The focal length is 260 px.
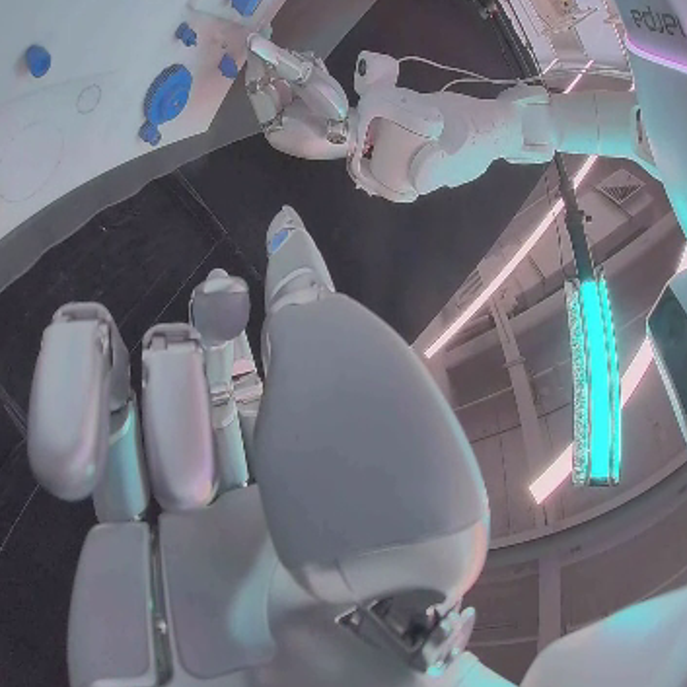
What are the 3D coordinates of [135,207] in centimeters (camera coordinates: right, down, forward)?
(-59.1, -31.7, 55.3)

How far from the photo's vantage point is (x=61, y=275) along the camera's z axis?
0.412 m

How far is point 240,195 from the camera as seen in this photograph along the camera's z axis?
2.594ft

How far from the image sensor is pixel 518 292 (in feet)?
8.954

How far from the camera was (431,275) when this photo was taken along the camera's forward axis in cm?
127.9

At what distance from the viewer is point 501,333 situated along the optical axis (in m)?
2.541

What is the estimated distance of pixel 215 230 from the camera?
743 millimetres

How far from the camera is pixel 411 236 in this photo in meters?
1.172

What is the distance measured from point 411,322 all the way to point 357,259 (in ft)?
1.388

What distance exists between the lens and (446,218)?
117.7 centimetres

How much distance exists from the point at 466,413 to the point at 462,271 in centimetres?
183.3

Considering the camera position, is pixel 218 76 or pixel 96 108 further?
pixel 218 76

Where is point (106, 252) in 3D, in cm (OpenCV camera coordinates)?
(-65.1, -20.1, 50.9)

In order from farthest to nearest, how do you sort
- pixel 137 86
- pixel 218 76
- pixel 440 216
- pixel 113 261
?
pixel 440 216 > pixel 113 261 > pixel 218 76 > pixel 137 86

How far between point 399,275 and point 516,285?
2331 mm

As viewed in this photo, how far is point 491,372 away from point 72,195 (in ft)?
10.344

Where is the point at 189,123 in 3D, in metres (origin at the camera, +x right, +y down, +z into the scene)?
(-0.209, -0.253, 0.275)

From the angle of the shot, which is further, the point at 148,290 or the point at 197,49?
the point at 148,290

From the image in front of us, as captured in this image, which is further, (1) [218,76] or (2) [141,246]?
(2) [141,246]

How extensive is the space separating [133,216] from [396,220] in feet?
3.366

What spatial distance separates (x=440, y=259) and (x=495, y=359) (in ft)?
6.174

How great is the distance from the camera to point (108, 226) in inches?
19.73

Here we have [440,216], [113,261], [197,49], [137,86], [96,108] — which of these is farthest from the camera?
[440,216]
